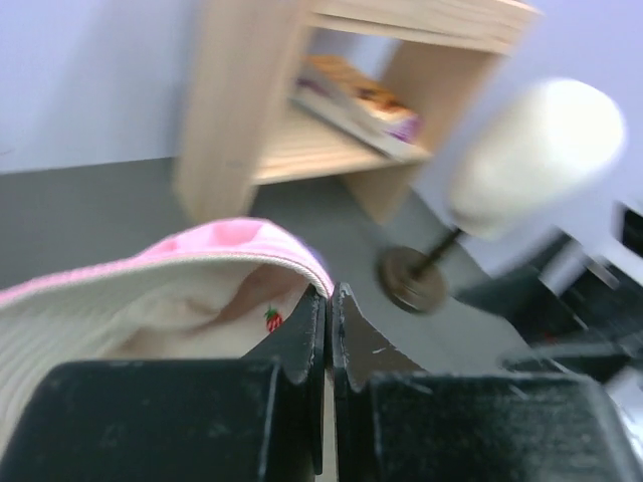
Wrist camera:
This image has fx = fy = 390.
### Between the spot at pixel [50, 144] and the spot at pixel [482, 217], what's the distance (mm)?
691 mm

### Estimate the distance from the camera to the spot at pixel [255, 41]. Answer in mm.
401 mm

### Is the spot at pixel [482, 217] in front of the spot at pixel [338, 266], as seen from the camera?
yes

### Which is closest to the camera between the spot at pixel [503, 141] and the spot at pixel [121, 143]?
the spot at pixel [503, 141]

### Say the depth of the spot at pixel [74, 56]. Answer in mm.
545 mm

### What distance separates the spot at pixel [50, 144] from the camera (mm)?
623 mm

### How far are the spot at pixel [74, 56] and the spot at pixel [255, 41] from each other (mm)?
320 mm

